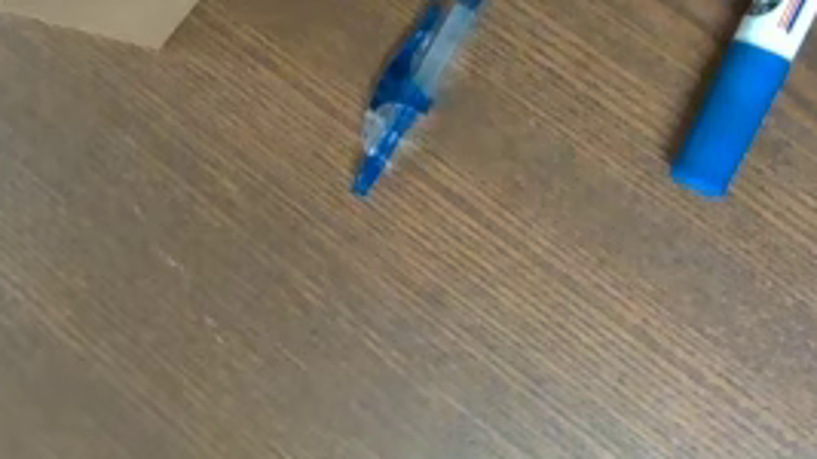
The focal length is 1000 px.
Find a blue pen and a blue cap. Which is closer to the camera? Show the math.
Blue pen: at (414, 78), depth: about 27.0 cm
Blue cap: at (754, 68), depth: about 24.5 cm
Compare the depths: 24.5 < 27.0
Answer: blue cap
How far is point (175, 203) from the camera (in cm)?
29.3
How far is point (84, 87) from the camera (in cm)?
29.9
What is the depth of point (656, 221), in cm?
26.2
